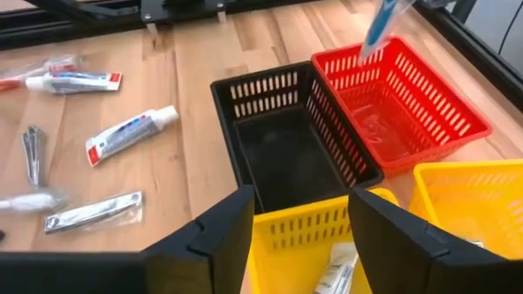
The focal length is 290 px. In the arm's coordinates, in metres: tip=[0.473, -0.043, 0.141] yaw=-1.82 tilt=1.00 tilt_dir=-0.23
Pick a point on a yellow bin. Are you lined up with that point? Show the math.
Yellow bin: at (308, 251)
Where the gripper would land if it went straight down: (298, 282)
Error right in the image ≈ 0.009 m
Error up in the image ≈ 0.023 m
Image right, in the arm's axes = (cos(yaw), sin(yaw)) = (cos(-1.82), sin(-1.82)) = (-0.247, -0.969)
Image up, in the arm's axes = (-sin(yaw), cos(yaw)) = (0.969, -0.247)
Move = error right × image right + error up × image up = 0.009 × (-0.247, -0.969) + 0.023 × (0.969, -0.247) = (0.020, -0.014) m
Target = tip + move = (0.473, -0.043) + (0.020, -0.014) = (0.493, -0.057) m
Length of the move = √(0.020² + (-0.014)²) = 0.024 m
Lined up (within 0.02 m)? 0.024 ≥ 0.02, so no
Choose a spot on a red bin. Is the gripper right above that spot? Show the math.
Red bin: at (402, 101)
Where the gripper would land if it went straight down: (298, 282)
Error right in the image ≈ 0.127 m
Error up in the image ≈ 0.192 m
Image right, in the arm's axes = (cos(yaw), sin(yaw)) = (cos(-1.82), sin(-1.82)) = (-0.247, -0.969)
Image up, in the arm's axes = (-sin(yaw), cos(yaw)) = (0.969, -0.247)
Move = error right × image right + error up × image up = 0.127 × (-0.247, -0.969) + 0.192 × (0.969, -0.247) = (0.155, -0.170) m
Target = tip + move = (0.473, -0.043) + (0.155, -0.170) = (0.628, -0.213) m
Length of the move = √(0.155² + (-0.170)²) = 0.230 m
Lined up (within 0.02 m)? 0.230 ≥ 0.02, so no
